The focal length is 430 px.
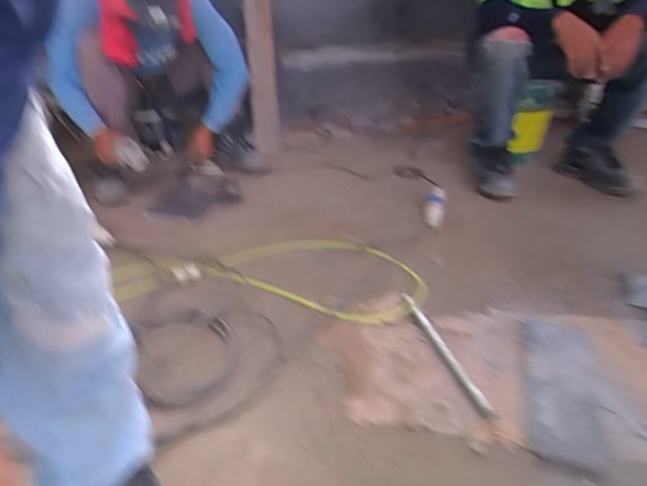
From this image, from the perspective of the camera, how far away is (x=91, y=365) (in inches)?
16.12

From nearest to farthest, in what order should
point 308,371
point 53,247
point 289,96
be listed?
point 53,247
point 308,371
point 289,96

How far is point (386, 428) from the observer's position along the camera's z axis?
72.1 centimetres

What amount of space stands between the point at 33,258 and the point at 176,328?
0.63m

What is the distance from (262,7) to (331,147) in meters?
0.59

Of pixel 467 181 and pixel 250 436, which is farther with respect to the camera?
pixel 467 181

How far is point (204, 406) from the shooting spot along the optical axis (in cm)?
75.7

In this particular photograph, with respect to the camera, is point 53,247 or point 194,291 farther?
point 194,291

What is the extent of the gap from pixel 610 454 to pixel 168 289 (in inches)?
35.92

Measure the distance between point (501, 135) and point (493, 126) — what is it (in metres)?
0.04

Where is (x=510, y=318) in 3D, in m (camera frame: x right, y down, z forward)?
(0.400, 0.161, 0.913)

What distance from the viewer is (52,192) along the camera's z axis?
1.030ft

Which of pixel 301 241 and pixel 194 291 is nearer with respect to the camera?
pixel 194 291

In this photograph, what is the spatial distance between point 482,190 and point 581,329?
64.5cm

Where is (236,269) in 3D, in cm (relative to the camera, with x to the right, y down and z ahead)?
(-22.2, 6.7, 109.8)

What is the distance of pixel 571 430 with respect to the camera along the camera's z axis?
0.69m

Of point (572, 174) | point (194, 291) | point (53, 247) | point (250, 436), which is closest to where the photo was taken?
point (53, 247)

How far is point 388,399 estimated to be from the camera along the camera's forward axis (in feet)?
2.49

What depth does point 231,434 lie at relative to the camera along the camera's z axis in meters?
0.71

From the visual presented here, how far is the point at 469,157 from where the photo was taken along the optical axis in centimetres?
151.4

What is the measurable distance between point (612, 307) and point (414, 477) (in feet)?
2.10

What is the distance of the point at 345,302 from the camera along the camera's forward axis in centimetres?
99.9

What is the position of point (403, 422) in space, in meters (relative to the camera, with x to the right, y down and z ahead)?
(0.136, 0.305, 0.729)
